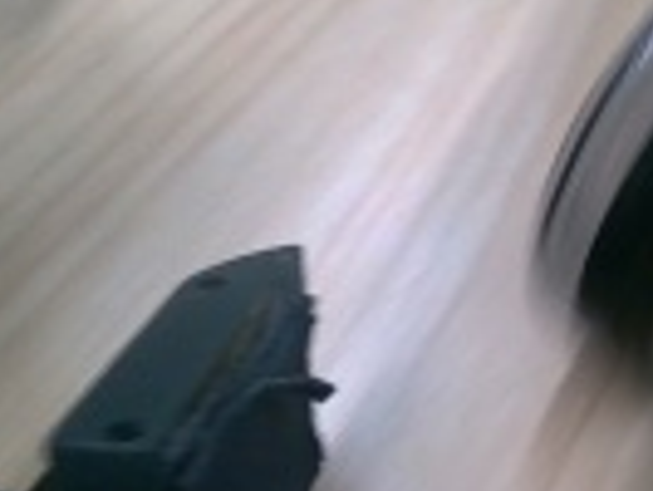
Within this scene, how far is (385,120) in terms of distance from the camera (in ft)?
0.467

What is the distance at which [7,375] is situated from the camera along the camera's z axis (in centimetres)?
12.5

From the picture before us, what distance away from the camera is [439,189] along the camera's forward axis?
13.6cm

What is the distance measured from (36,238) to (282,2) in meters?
0.048

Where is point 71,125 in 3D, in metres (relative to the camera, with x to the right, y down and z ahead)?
(-0.031, -0.015, 0.144)

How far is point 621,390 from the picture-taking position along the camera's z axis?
0.388 feet

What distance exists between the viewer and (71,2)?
0.157m

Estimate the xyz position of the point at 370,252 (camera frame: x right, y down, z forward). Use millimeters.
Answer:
(6, 1, 131)

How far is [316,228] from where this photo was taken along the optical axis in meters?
0.133

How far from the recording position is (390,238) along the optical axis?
13.2cm

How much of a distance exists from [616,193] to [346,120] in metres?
0.063

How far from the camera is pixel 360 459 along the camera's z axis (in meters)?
0.116

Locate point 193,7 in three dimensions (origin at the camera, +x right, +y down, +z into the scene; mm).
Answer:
(-17, -33, 155)

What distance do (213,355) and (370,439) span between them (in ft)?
0.147

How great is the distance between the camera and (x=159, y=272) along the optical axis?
132mm

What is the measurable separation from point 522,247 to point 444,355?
0.018 metres
